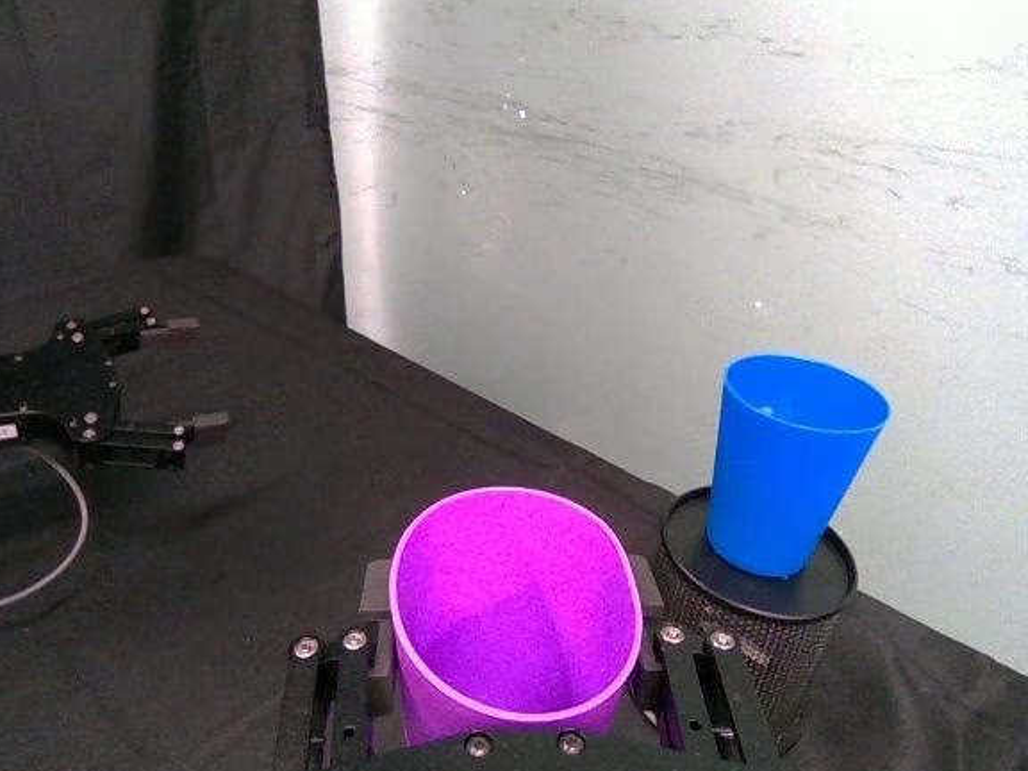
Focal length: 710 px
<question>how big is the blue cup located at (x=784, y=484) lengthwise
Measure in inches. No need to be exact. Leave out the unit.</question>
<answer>4</answer>
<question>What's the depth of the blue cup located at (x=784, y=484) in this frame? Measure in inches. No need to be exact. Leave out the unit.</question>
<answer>11</answer>
